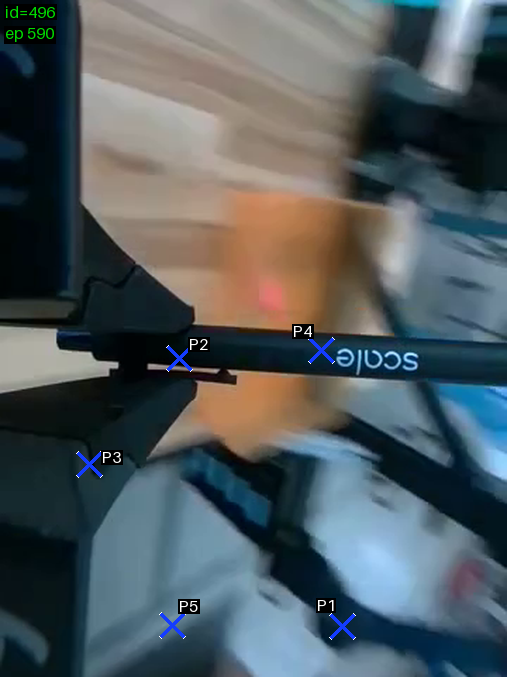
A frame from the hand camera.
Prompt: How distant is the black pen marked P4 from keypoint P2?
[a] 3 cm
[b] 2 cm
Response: a

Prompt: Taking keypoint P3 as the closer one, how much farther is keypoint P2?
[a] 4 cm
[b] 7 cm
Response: a

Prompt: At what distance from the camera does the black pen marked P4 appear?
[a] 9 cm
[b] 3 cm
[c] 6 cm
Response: a

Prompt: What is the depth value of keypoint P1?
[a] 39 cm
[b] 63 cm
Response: b

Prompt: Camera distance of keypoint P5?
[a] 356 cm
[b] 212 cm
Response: b

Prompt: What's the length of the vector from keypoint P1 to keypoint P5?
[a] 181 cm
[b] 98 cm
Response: a

